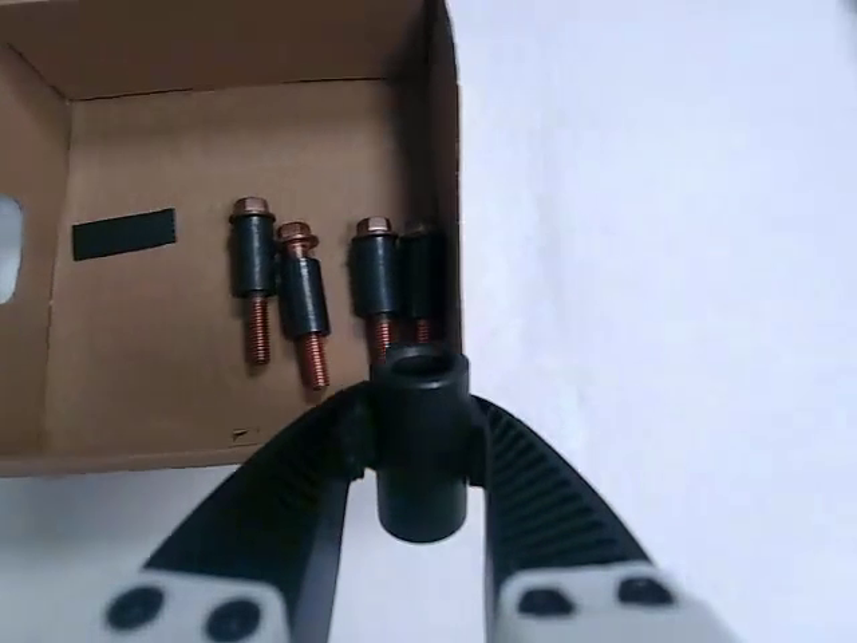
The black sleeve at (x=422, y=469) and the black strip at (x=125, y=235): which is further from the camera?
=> The black strip
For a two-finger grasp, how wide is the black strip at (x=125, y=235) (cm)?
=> Around 1.7 cm
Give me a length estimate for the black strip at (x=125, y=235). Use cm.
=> Around 4.7 cm
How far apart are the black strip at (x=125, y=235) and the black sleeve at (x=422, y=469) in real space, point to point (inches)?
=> Around 8.6 in
